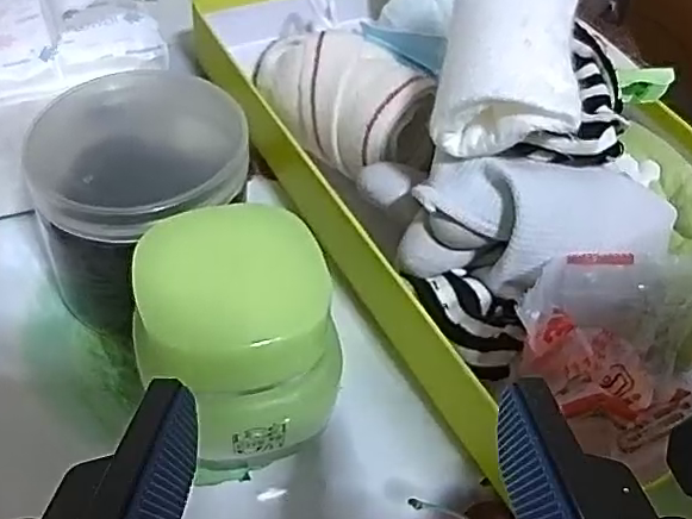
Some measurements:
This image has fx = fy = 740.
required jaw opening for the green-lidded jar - 5 centimeters
